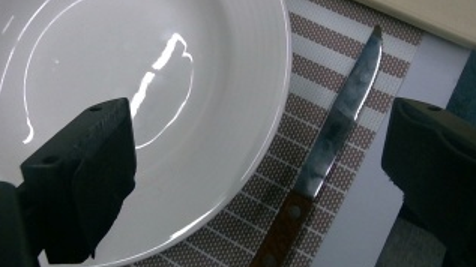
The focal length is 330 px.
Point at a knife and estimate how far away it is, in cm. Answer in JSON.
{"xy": [316, 174], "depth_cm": 17.3}
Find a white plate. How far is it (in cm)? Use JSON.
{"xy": [98, 84], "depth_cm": 19.3}
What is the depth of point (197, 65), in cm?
18.8
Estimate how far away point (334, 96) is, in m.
0.183
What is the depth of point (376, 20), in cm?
19.0
